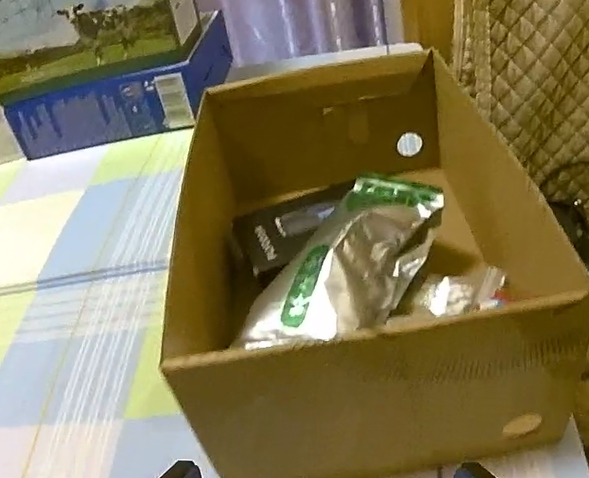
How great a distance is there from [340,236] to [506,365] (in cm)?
15.4

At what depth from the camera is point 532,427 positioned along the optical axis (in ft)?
1.046

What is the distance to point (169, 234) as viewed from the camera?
596 millimetres

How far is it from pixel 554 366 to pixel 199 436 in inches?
7.53

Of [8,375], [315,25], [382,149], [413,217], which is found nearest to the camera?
[413,217]

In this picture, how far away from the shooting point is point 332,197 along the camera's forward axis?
0.505 m

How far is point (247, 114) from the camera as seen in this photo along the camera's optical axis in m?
0.548

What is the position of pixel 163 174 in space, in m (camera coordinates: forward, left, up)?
(0.692, 0.153, 0.077)

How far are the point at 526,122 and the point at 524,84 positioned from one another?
0.195ft

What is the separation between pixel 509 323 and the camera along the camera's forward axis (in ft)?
0.869

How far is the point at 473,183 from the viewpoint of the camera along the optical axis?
478 mm

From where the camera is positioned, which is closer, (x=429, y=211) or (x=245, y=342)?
(x=245, y=342)

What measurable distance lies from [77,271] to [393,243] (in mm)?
330

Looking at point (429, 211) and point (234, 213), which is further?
point (234, 213)

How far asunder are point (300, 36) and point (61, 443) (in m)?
1.495

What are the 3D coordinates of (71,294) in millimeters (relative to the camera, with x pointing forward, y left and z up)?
(553, 215, -48)

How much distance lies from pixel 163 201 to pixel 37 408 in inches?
10.81

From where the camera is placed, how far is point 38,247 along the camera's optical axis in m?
0.631

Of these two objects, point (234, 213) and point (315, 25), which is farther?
point (315, 25)

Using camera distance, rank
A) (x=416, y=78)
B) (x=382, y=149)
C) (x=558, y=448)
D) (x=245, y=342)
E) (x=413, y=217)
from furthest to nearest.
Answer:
(x=382, y=149)
(x=416, y=78)
(x=413, y=217)
(x=245, y=342)
(x=558, y=448)

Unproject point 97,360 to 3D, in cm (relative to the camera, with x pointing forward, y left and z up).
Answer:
(47.4, 16.5, -9.7)

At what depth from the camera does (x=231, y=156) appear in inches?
22.67

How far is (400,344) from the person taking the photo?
0.884ft
